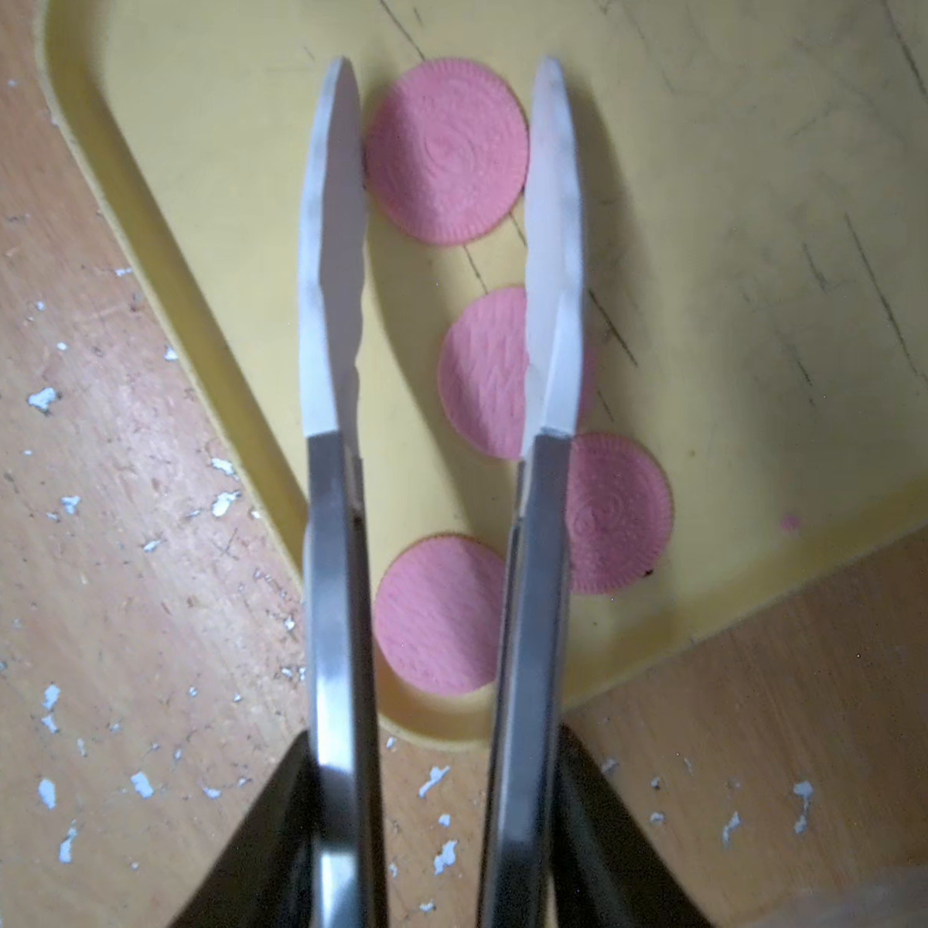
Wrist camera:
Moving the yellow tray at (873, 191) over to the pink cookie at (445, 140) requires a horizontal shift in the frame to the left.
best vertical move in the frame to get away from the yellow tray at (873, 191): down
